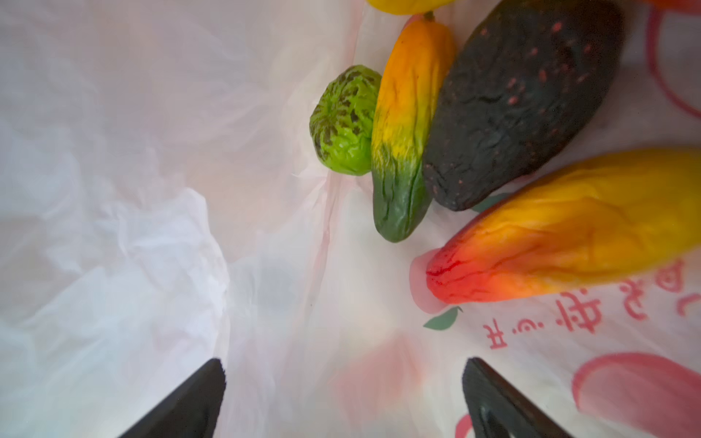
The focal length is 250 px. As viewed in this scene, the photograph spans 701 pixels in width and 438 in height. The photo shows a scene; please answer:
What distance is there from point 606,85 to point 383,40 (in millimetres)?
153

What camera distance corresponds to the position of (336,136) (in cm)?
16.6

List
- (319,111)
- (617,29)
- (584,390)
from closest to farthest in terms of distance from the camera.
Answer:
1. (617,29)
2. (584,390)
3. (319,111)

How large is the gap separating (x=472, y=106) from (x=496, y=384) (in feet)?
0.308

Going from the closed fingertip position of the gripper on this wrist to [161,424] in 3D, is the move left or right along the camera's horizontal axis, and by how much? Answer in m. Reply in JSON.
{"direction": "left", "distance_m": 0.047}

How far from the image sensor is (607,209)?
0.256 ft

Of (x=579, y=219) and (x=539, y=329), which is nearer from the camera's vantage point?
(x=579, y=219)

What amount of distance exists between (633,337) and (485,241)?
72mm

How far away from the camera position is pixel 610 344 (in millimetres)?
114

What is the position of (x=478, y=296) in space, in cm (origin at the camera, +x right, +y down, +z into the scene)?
(7.3, 3.2, 13.2)

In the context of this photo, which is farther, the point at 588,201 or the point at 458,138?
the point at 458,138

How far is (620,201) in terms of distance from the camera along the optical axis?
0.251 ft

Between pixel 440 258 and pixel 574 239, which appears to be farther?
pixel 440 258

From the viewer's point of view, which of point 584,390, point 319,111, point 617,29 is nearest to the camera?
point 617,29

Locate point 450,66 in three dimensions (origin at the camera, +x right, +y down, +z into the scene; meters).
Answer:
(0.052, -0.074, 0.118)

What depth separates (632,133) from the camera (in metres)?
0.092

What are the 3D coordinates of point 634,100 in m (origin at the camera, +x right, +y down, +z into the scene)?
(0.105, -0.045, 0.089)

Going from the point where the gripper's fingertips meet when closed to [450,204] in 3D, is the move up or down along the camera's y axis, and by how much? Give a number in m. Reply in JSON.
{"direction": "up", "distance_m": 0.064}

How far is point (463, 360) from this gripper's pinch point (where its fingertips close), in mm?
146

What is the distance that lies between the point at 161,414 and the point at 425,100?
0.154 metres

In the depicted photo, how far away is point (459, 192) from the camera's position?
120mm

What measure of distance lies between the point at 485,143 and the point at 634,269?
6.1cm

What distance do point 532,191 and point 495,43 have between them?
2.05 inches

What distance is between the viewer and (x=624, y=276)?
0.269 feet

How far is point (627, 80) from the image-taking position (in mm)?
89

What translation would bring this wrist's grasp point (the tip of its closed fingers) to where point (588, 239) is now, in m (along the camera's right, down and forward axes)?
(0.084, -0.048, -0.012)

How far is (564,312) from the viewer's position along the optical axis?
0.128 metres
